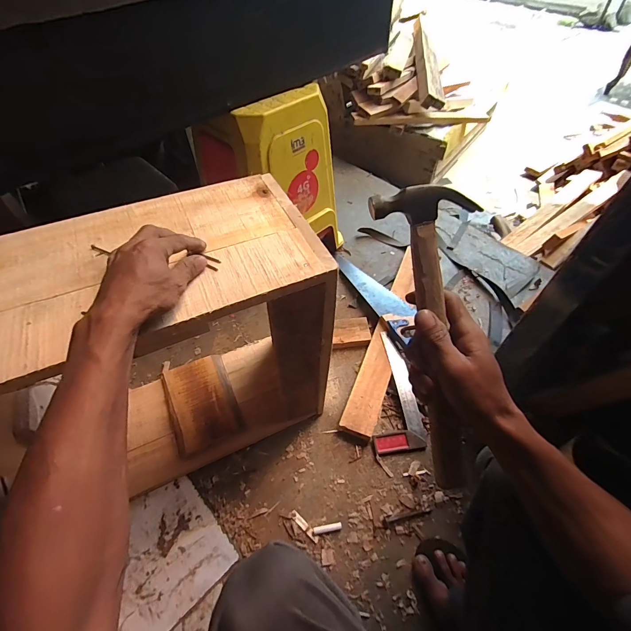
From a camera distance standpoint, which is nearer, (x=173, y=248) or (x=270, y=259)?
(x=173, y=248)

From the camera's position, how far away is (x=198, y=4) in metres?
0.56

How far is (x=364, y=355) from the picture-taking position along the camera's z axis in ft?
2.82

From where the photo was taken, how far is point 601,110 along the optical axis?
1888 millimetres

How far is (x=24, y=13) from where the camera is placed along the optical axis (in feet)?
1.44

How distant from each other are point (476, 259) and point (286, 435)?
2.626 ft

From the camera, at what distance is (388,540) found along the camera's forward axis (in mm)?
640

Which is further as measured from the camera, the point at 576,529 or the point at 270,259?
the point at 270,259

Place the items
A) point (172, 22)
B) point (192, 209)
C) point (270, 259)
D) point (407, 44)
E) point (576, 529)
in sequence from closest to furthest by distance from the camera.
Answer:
point (576, 529), point (270, 259), point (192, 209), point (172, 22), point (407, 44)

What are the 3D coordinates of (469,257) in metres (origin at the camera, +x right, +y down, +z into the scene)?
(0.496, -0.188, 1.069)

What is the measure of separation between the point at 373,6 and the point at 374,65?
489 mm

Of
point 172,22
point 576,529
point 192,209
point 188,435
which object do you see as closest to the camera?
point 576,529

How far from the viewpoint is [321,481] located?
70.4cm

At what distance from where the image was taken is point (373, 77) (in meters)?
1.24

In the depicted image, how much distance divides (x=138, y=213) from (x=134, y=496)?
1.840 ft

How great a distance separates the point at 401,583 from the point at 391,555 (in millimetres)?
43

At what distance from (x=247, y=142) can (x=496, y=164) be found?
145.2 cm

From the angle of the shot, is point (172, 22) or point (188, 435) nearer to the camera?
point (172, 22)

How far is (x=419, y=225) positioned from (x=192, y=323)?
0.856 feet

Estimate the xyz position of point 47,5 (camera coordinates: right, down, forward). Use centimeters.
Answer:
(-36.2, -41.9, 44.8)

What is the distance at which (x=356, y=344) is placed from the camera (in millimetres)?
904

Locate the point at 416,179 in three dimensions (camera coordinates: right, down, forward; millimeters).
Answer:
(439, -592, 1441)

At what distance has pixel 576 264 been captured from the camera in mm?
451
